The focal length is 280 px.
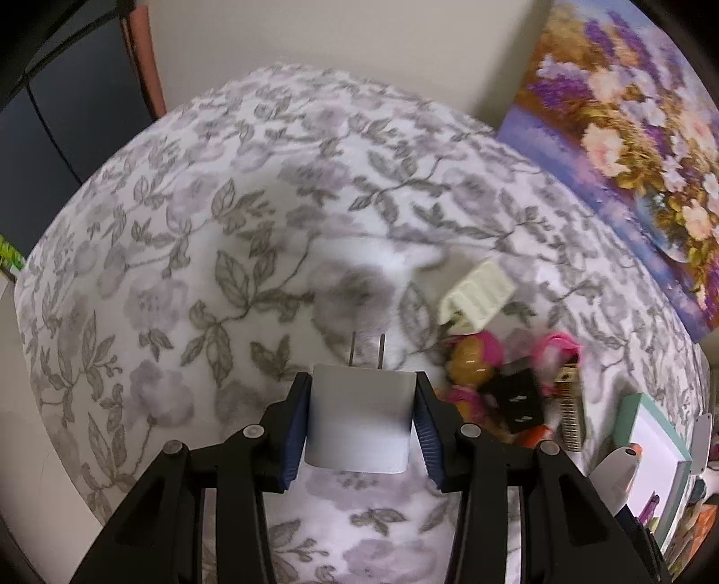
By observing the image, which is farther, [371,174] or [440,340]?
[371,174]

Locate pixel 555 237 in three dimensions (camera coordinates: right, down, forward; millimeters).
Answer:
(225, -81, 249)

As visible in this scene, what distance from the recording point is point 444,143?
29.4 cm

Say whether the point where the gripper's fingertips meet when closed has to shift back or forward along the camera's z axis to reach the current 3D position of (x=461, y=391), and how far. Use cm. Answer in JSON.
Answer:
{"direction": "forward", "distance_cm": 3.0}

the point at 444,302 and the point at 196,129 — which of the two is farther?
the point at 196,129

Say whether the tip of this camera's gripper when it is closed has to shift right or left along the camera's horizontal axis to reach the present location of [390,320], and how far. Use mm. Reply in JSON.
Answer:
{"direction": "right", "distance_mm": 23}

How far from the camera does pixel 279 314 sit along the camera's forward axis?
0.630 feet

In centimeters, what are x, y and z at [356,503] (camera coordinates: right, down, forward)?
(-0.1, 12.7, 14.7)

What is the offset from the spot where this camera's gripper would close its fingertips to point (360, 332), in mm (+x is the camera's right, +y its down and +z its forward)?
(2, -18, 62)

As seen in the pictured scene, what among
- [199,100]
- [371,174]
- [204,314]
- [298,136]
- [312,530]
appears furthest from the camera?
[199,100]

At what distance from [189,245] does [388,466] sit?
0.232 metres

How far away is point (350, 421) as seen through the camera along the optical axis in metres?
0.094

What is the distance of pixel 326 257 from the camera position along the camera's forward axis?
0.692ft

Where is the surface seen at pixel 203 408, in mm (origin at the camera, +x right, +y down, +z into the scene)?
(-108, 69, 161)

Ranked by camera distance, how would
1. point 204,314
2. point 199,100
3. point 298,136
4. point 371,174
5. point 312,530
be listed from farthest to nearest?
point 199,100 → point 298,136 → point 371,174 → point 204,314 → point 312,530

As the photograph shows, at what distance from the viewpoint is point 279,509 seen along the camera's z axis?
14.1 cm

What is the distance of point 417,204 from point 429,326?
12.1cm

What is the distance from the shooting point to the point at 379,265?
8.34 inches

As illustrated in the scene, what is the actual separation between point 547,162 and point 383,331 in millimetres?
363

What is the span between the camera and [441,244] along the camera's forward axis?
228 mm

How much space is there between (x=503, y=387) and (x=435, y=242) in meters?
0.136

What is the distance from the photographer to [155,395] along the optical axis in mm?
159

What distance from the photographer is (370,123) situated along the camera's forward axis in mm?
297

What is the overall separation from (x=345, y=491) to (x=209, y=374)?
12.2 cm

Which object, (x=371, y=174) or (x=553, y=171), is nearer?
(x=371, y=174)

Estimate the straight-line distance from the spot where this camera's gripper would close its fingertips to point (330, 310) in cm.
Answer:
7.7

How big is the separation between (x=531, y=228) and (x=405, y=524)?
0.301 metres
